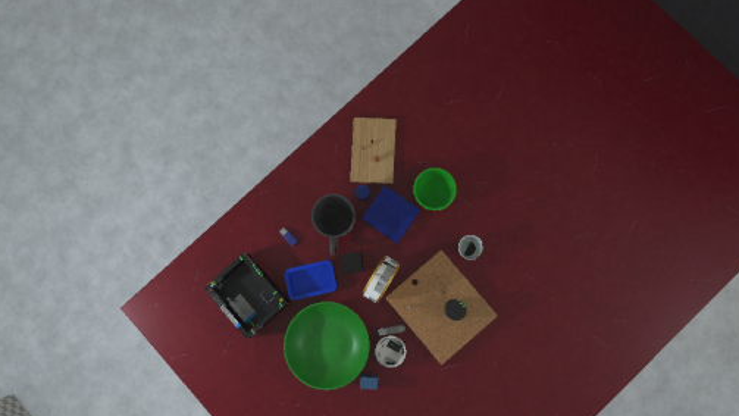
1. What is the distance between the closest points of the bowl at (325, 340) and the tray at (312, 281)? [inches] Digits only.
0.8
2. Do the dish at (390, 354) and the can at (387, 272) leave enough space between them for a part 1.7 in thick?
Yes.
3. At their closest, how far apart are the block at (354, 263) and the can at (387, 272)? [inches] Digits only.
0.8
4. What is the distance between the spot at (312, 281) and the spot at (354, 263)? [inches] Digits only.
3.8
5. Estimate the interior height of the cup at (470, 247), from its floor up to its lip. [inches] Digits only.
1.4
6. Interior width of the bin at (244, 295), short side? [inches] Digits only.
3.2
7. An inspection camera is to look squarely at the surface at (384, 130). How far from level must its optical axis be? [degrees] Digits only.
90
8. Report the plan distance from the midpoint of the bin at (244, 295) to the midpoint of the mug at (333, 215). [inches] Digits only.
8.7
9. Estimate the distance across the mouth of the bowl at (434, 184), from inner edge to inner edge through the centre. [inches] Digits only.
2.9
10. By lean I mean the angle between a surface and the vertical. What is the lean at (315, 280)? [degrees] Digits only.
90
